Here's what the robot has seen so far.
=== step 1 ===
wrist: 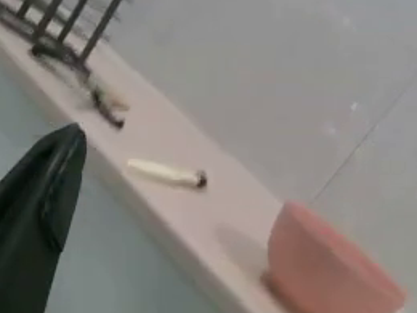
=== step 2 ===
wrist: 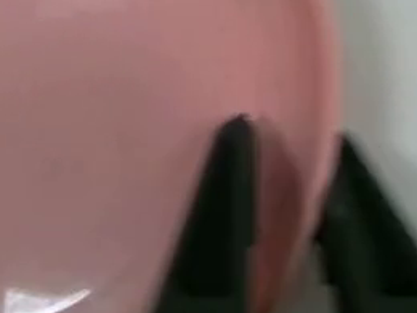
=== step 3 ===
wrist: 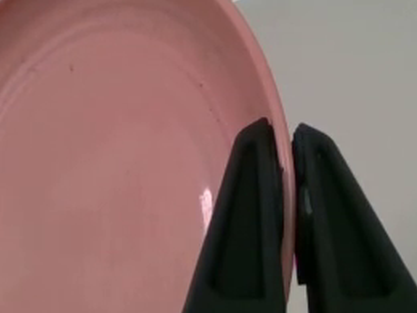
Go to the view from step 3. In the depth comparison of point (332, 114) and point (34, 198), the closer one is point (34, 198).
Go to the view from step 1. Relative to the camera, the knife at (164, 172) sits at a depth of 55.3cm.
